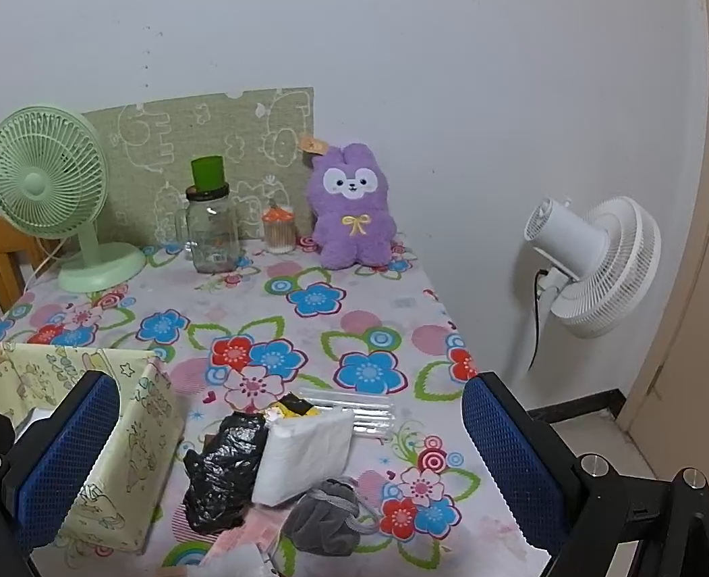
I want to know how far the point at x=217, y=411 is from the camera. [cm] 40.2 centimeters.
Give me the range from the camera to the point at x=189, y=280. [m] 0.641 meters.
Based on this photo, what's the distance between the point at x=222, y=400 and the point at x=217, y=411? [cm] 1.6 centimeters.
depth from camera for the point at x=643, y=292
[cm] 60.8 centimeters.
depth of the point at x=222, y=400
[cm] 41.6 centimeters.
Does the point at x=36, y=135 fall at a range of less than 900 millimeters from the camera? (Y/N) Y.
